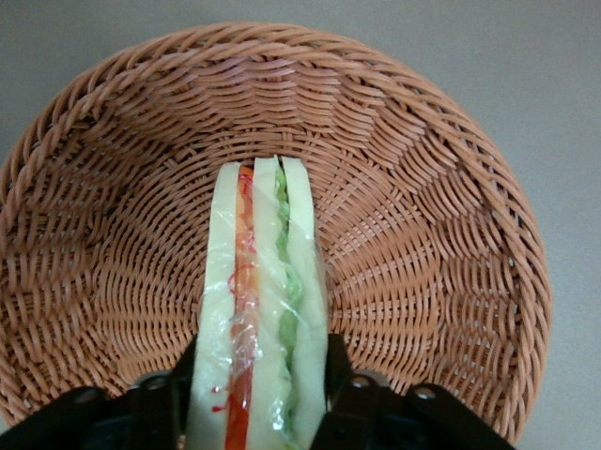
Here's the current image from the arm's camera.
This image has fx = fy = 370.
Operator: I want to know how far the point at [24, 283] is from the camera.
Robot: approx. 7.8 inches
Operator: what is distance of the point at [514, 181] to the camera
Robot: approx. 6.4 inches
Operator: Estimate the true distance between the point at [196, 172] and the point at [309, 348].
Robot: approx. 4.8 inches
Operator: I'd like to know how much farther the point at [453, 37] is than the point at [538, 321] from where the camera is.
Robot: approx. 1.1 inches
